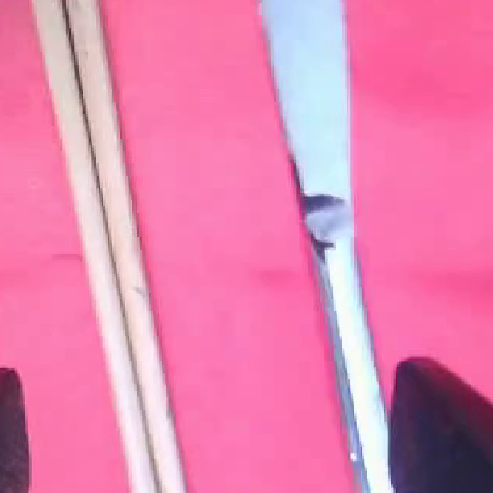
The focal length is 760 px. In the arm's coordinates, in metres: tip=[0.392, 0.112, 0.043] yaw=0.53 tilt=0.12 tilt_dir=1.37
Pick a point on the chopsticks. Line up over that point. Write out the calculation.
Chopsticks: pixel (85, 159)
Going straight down, the gripper lands at: (180, 284)
Gap right in the picture: about -0.022 m
Gap up in the picture: about 0.030 m
Picture right, in the arm's axes = (cos(yaw), sin(yaw)) = (cos(0.53), sin(0.53)) = (0.863, 0.506)
Picture up, in the arm's axes = (-sin(yaw), cos(yaw)) = (-0.506, 0.863)
Move = gap right * picture right + gap up * picture up = -0.022 * (0.863, 0.506) + 0.030 * (-0.506, 0.863) = (-0.034, 0.015) m
Goal = tip + move = (0.392, 0.112) + (-0.034, 0.015) = (0.358, 0.127) m
Length of the move = sqrt((-0.034)^2 + 0.015^2) = 0.037 m
Already lined up (within 0.02 m)? 0.037 >= 0.02, so no
